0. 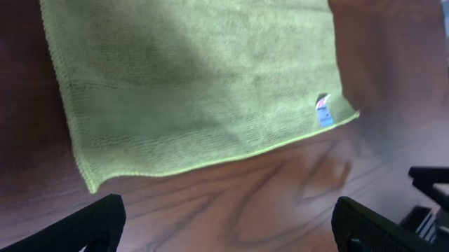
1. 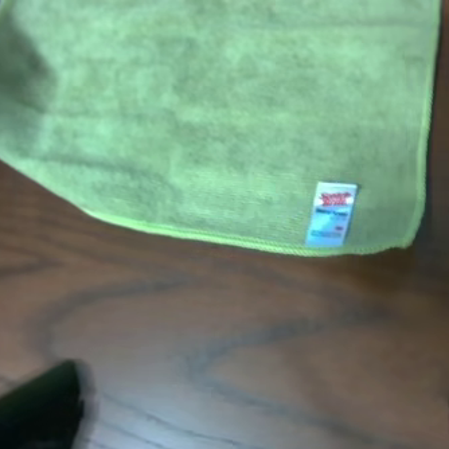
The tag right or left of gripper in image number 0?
right

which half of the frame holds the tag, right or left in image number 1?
right

